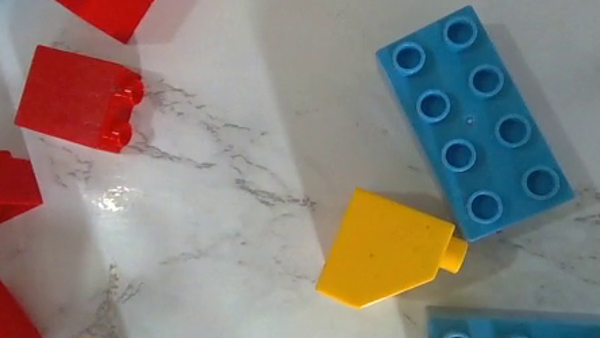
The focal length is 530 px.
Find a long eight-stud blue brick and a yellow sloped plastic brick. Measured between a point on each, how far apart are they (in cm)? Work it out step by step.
Long eight-stud blue brick: at (472, 126), depth ~ 15.2 cm
Yellow sloped plastic brick: at (384, 248), depth ~ 14.5 cm
Difference in the image plane ~ 4.3 cm
Depth difference = 15.2 - 14.5 = 0.7 cm
Total distance = sqrt(difference in the image plane**2 + depth difference**2) = sqrt(4.3**2 + 0.7**2) = 4.4 cm
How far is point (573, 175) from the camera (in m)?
0.16
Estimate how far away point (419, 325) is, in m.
0.17
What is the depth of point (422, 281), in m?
0.14
